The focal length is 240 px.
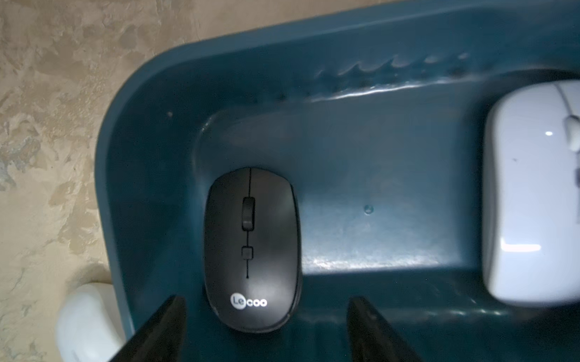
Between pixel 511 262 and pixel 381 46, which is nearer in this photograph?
pixel 381 46

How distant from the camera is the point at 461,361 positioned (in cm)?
14.0

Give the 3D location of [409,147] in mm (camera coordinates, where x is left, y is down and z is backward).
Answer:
(-65, -18, -136)

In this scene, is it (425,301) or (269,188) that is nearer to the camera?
(269,188)

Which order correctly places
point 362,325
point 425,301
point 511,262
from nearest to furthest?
1. point 362,325
2. point 511,262
3. point 425,301

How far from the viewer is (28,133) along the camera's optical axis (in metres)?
0.14

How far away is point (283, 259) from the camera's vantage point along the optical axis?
12.7 centimetres

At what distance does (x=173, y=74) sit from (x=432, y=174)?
0.14 meters

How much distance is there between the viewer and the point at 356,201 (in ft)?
0.47

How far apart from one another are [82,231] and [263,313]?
5.58 inches

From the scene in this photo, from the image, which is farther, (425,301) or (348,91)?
(425,301)

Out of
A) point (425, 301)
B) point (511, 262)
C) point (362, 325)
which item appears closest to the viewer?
point (362, 325)

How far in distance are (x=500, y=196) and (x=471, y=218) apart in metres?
0.03

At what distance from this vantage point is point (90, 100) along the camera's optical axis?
0.14m

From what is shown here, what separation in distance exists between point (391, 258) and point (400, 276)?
0.01m

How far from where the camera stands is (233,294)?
0.13 meters

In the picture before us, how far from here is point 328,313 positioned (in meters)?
0.16

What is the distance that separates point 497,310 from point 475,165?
85 mm

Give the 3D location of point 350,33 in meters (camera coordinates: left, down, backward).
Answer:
(-0.020, -0.046, -0.079)

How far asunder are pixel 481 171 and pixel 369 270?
0.262 ft

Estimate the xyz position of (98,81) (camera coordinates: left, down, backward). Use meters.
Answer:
(0.121, -0.059, -0.137)

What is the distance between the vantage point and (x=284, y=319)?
130 mm

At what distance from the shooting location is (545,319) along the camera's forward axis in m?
0.15
